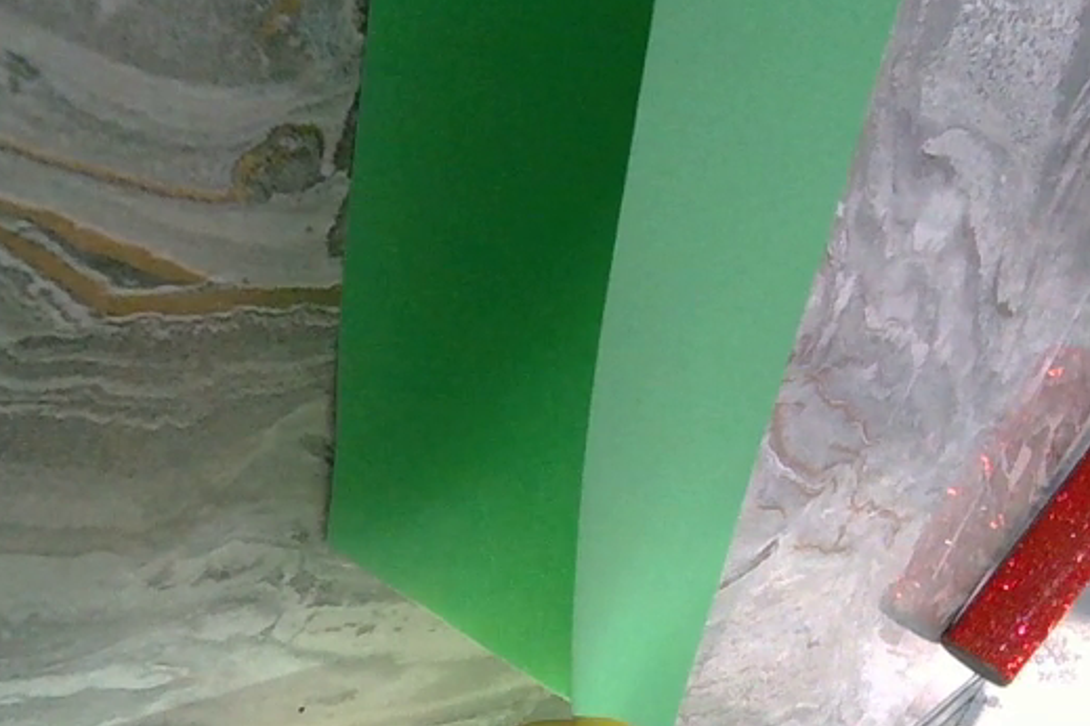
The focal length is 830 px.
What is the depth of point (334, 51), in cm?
7.7
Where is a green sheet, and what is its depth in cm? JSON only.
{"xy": [608, 139], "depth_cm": 6.6}
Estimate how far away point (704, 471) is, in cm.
10.0
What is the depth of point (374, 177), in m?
0.08
